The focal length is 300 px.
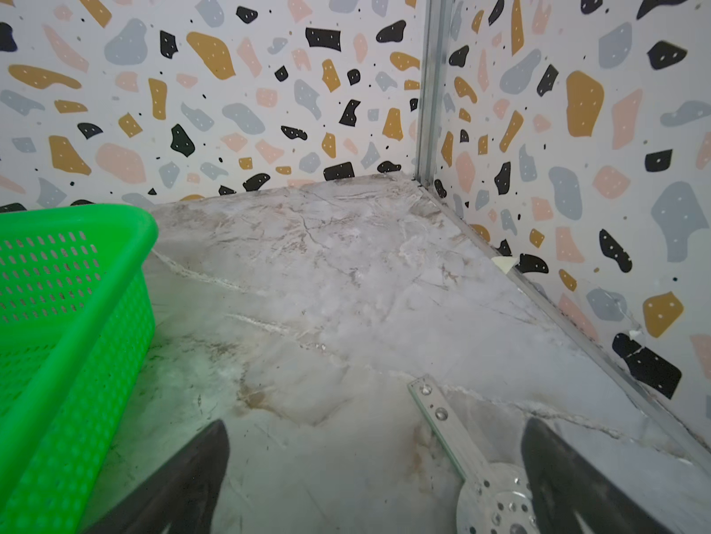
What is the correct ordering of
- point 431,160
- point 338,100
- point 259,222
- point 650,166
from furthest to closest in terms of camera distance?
point 431,160
point 338,100
point 259,222
point 650,166

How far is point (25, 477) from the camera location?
13.6 centimetres

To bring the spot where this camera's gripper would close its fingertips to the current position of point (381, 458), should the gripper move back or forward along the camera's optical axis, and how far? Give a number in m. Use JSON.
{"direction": "forward", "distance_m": 0.100}

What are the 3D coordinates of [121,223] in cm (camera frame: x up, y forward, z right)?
(3.4, 26.5, -19.5)

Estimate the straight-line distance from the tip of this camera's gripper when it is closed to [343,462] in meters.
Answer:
0.122

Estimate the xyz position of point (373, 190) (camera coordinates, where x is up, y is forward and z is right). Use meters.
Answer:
(0.122, 0.508, 0.033)

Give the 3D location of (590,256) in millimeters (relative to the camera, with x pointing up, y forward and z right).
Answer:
(11, 306, 256)

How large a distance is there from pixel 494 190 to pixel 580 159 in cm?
13.1

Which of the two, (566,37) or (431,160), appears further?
(431,160)

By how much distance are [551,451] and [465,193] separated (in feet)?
1.559

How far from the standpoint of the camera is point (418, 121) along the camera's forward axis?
550 mm

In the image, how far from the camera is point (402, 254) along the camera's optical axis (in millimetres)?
365

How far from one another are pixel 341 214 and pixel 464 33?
1.027 feet

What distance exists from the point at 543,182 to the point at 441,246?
0.142 m

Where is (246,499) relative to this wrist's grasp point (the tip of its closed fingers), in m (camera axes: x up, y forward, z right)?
(-0.080, 0.090, -0.070)

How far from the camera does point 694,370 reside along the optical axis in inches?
9.26

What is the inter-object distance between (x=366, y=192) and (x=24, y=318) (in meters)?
0.414

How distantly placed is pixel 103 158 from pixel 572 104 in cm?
62.8

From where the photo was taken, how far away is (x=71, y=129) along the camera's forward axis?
44.3cm

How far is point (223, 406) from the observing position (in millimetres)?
230

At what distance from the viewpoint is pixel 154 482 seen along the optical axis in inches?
2.83

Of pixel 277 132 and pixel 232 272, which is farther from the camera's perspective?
pixel 277 132

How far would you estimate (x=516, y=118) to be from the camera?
0.370m

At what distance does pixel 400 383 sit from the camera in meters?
0.234

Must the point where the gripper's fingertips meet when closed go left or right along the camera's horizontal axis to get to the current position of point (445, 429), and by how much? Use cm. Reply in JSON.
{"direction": "right", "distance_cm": 5.6}

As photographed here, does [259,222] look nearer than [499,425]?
No

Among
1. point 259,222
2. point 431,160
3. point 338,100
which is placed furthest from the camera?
point 431,160
